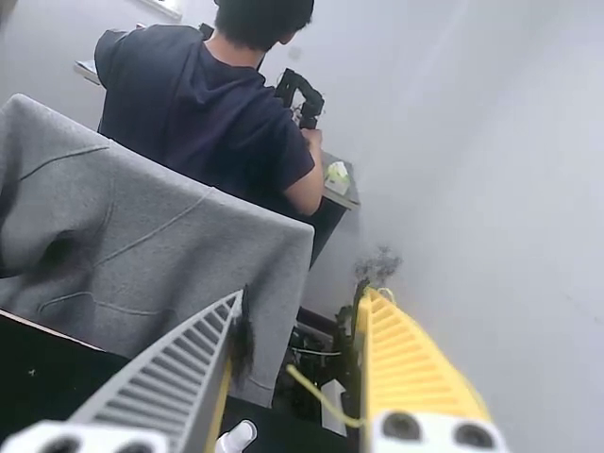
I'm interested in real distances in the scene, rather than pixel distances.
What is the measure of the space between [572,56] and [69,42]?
7.673 feet

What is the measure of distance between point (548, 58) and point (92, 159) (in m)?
1.492

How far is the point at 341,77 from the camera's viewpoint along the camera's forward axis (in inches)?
89.32

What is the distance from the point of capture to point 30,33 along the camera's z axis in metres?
2.306

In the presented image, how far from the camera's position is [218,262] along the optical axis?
2.308ft

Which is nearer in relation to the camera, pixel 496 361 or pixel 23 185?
pixel 23 185

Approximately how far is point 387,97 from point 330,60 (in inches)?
13.99

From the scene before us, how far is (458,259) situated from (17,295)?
1236 mm

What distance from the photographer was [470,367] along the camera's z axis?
1.150 m

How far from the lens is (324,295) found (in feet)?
7.828

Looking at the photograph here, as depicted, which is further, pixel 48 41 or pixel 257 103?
pixel 48 41

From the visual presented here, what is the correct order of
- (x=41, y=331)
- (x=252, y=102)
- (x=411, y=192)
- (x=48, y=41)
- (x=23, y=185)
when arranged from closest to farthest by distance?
1. (x=41, y=331)
2. (x=23, y=185)
3. (x=252, y=102)
4. (x=411, y=192)
5. (x=48, y=41)

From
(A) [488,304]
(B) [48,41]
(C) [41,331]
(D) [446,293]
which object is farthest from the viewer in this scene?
(B) [48,41]

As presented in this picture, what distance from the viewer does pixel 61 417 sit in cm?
44.9

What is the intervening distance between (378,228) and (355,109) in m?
0.670

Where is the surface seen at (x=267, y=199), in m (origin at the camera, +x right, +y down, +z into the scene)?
(-0.061, -0.057, 1.101)

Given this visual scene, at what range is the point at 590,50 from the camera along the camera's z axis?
1.279 metres

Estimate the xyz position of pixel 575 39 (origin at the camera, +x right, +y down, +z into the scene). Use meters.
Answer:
(0.919, -0.591, 1.378)

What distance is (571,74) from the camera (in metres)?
1.305

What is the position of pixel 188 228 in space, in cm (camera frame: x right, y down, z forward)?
(-16.5, 1.1, 68.5)

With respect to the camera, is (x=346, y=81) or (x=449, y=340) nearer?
(x=449, y=340)

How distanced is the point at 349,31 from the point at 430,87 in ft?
1.663

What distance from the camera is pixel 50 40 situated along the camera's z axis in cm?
231.2
